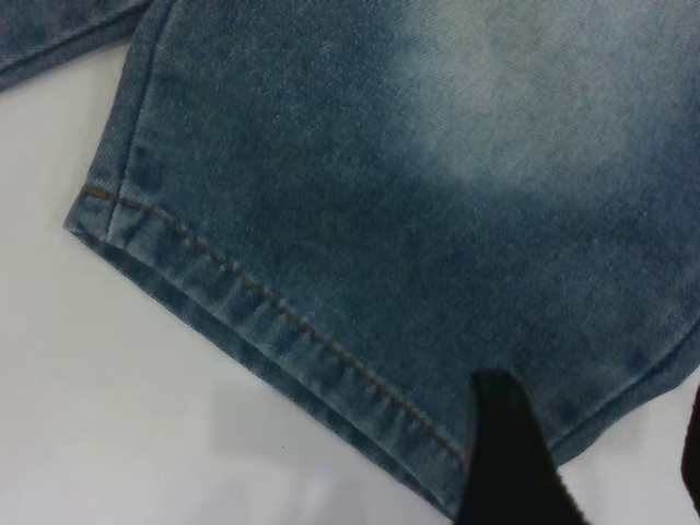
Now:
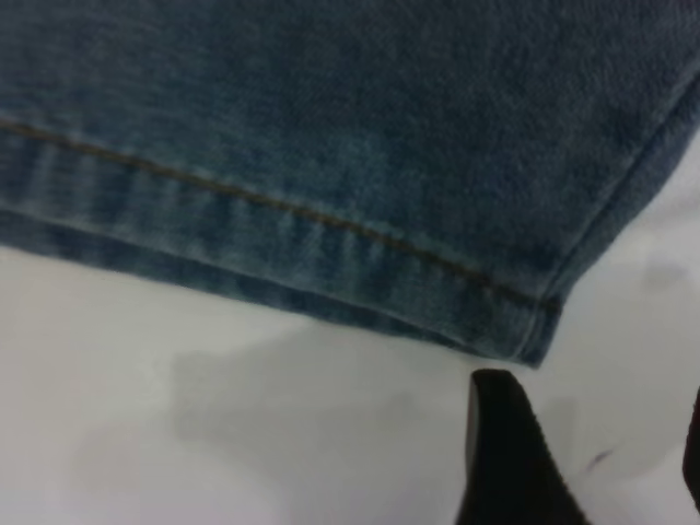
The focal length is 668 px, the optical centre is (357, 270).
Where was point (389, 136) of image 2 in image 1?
[446, 363]
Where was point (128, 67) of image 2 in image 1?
[322, 281]
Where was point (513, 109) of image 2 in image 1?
[518, 374]
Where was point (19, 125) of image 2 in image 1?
[250, 289]
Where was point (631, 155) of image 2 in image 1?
[575, 422]
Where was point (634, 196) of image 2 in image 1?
[572, 446]
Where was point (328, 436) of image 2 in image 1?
out of view
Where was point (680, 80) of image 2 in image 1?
[611, 391]
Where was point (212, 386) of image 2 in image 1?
[282, 477]
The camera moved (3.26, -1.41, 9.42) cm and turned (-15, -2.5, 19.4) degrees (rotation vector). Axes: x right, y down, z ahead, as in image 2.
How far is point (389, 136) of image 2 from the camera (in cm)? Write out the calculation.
Same point in image 1: (446, 363)
Lens distortion: small
Corrected for the turn = (446, 363) rotated by (15, 2.5, -19.4) degrees = (472, 150)
Shift in x = 472 - 389 = 83 px
Pixels from centre = 472 - 357 = 115 px
Depth = (focal length * move right - pixels from centre * move ahead) / shift = (668 * 3.26 - 115 * 9.42) / 83 = (2177.68 - 1083.3) / 83 = 1094.38 / 83 = 13.2 cm
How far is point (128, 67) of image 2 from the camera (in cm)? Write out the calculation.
Same point in image 1: (322, 281)
Lens distortion: small
Corrected for the turn = (322, 281) rotated by (15, 2.5, -19.4) degrees = (326, 113)
Shift in x = 326 - 128 = 198 px
Pixels from centre = 326 - 357 = -31 px
Depth = (focal length * move right - pixels from centre * move ahead) / shift = (668 * 3.26 - (-31) * 9.42) / 198 = (2177.68 - (-292.02)) / 198 = 2469.7 / 198 = 12.5 cm
